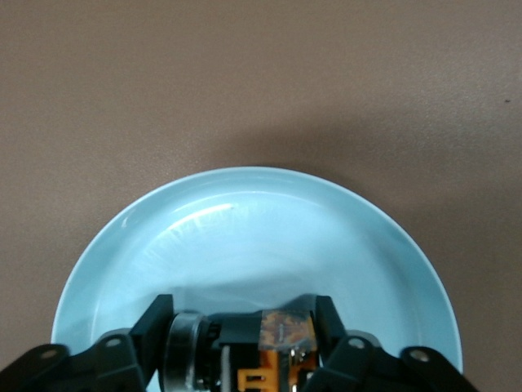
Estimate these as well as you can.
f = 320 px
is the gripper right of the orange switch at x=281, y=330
No.
